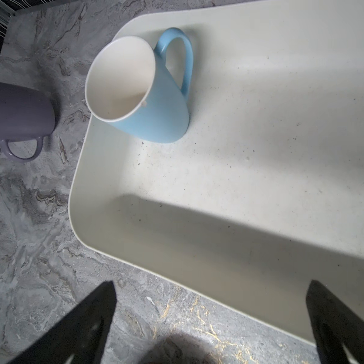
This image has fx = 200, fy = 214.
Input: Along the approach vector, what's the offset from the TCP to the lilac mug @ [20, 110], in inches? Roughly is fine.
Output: 11 in or so.
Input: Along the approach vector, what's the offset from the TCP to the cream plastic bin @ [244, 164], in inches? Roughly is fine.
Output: 7 in or so.
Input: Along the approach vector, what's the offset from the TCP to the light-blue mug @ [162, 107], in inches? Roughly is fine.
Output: 6 in or so.
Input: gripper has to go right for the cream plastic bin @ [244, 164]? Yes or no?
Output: Yes
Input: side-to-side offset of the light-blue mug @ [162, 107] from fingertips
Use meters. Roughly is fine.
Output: That's 0.05 m left.
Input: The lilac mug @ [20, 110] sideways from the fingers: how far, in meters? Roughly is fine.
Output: My estimate is 0.30 m left.
